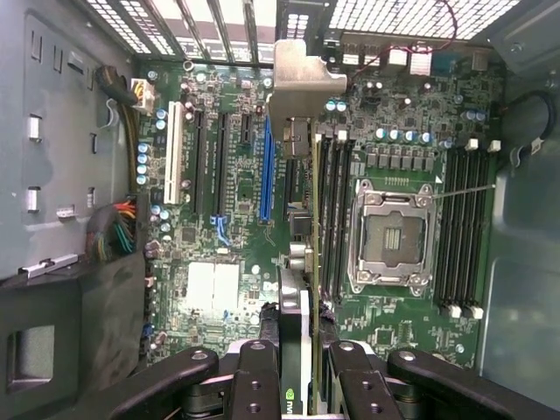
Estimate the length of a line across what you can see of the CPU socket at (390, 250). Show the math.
Actual size ~ 8.4 cm
Opposite edges: (388, 285), (394, 192)
Size in pixels = sqrt((394 - 388)**2 + (285 - 192)**2) = 93 px
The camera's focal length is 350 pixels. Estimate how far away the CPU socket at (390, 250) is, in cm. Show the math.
Depth = focal length * actual size / size in pixels = 350 * 8.4 / 93 = 31.6 cm
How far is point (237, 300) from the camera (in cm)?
31.0
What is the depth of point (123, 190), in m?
0.29
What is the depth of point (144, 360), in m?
0.31
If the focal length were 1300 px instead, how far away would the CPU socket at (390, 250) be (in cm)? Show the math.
Depth = focal length * actual size / size in pixels = 1300 * 8.4 / 93 = 117.4 cm
